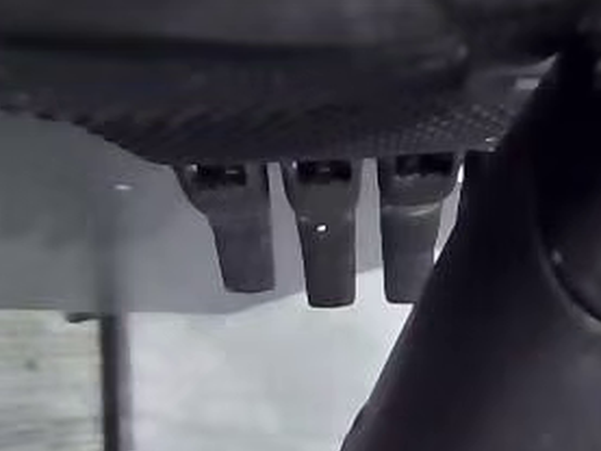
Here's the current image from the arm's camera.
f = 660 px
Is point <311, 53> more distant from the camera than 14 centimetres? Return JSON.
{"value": false}
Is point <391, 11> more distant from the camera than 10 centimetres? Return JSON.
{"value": false}
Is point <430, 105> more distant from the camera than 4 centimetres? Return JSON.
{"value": true}
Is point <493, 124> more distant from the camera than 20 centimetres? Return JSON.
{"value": false}
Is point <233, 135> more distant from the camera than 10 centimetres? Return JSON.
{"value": false}
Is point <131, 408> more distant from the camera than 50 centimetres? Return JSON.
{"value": true}
